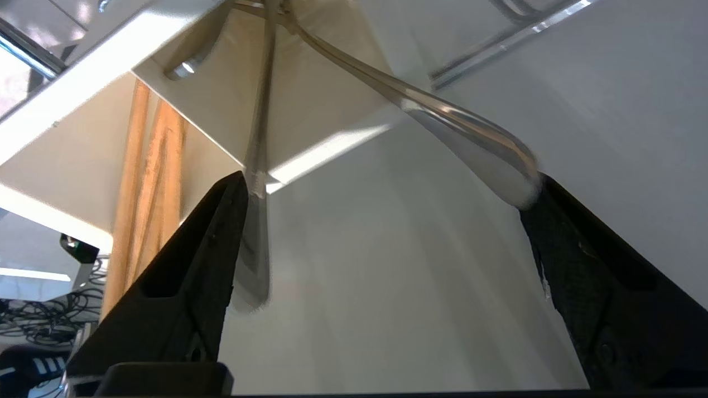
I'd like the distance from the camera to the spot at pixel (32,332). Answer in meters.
1.073m
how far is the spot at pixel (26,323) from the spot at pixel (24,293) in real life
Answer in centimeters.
55.2cm
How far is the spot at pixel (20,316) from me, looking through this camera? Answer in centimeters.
101.6cm
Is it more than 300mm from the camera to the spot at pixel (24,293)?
Yep
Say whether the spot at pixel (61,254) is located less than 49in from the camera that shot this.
Yep
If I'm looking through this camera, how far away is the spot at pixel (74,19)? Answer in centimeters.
57.1cm
